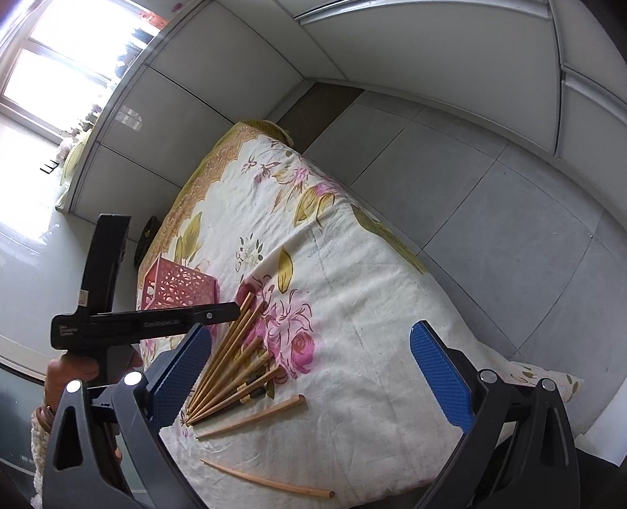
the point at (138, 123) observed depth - 77.3cm
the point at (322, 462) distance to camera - 16.4cm
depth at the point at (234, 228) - 38.7cm
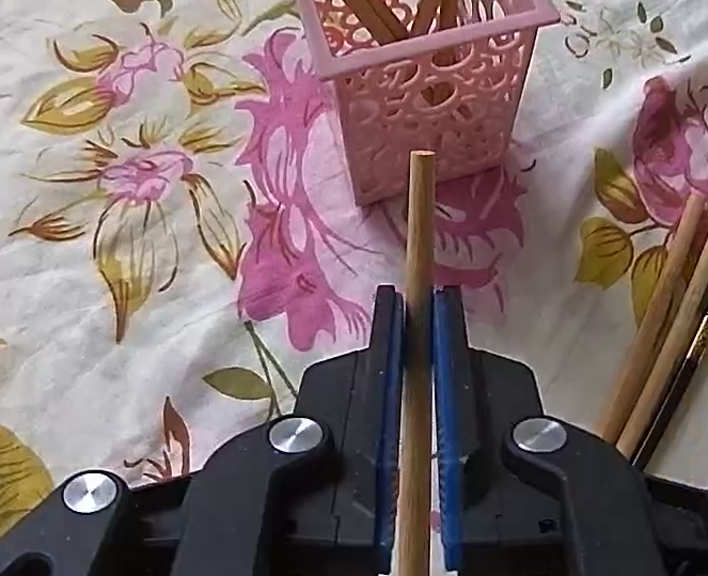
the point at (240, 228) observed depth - 28.0cm
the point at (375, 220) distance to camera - 27.8cm
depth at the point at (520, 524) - 7.1cm
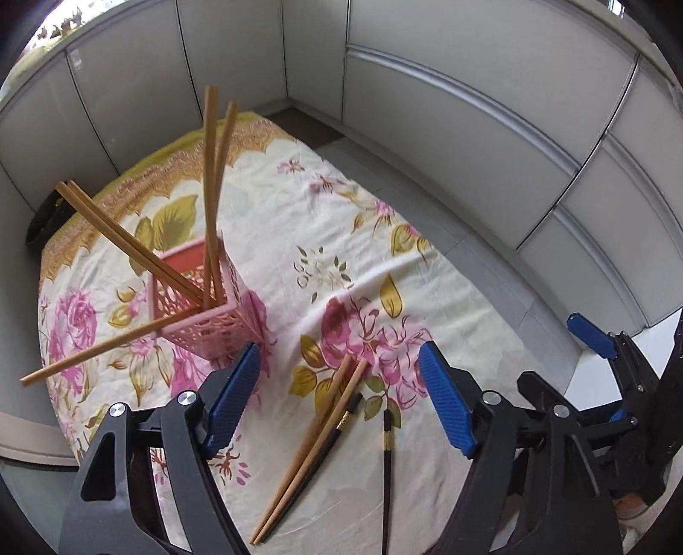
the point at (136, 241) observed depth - 17.0cm
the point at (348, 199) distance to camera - 36.0cm
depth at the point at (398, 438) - 21.8cm
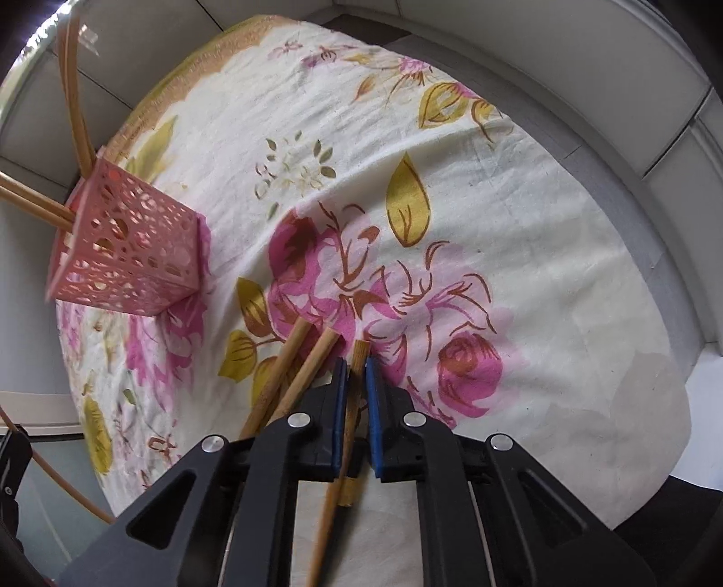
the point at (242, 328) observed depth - 15.7cm
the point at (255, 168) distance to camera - 17.9cm
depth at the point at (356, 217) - 14.7cm
